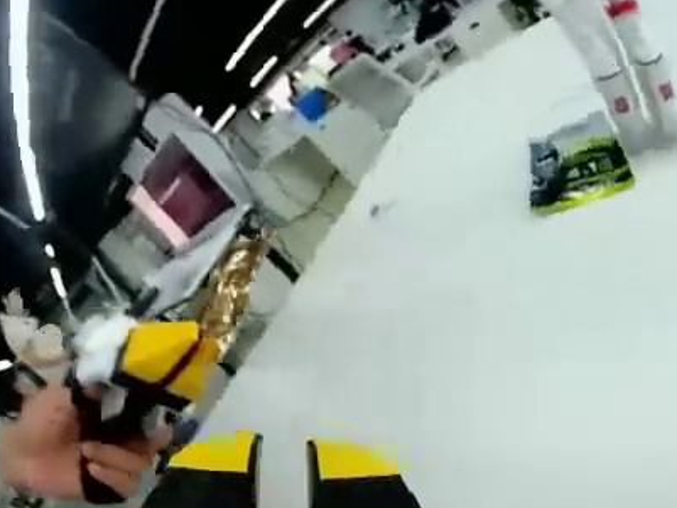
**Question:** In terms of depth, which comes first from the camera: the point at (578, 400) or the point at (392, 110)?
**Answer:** the point at (578, 400)

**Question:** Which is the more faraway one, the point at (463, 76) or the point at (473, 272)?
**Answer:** the point at (463, 76)

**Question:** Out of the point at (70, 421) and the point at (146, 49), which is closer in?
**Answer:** the point at (70, 421)

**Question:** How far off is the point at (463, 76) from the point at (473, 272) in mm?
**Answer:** 754mm

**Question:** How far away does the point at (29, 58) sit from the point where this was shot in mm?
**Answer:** 464mm

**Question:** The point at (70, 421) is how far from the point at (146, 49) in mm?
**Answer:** 4262mm

